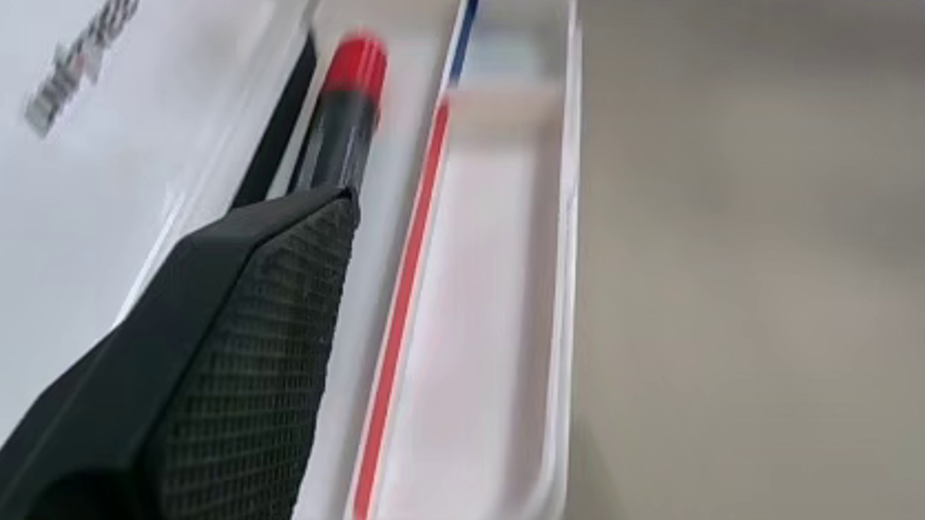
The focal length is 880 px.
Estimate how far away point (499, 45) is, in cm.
29.8
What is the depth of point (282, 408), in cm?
7.8
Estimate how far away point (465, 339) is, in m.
0.211
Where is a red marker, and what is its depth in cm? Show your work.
Location: (333, 160)
Edge pixels: (315, 108), (375, 127)
Apparent span = √((375 - 315)² + (127 - 108)²) = 63 px
True span ≈ 1.8 cm
Depth = focal length × true span / apparent span = 880 × 1.8 / 63 = 25.1 cm
